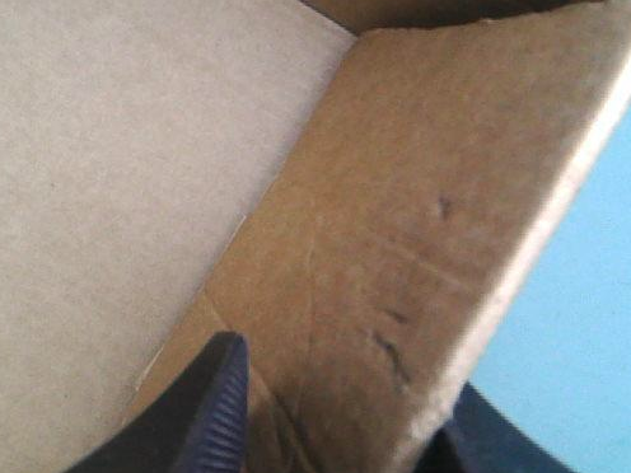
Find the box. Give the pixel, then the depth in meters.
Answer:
x=443, y=192, 0.105 metres
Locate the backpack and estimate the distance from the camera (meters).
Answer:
Not in frame.
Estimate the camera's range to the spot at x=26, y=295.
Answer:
About 0.187 metres.
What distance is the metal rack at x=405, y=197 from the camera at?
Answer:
Not visible.
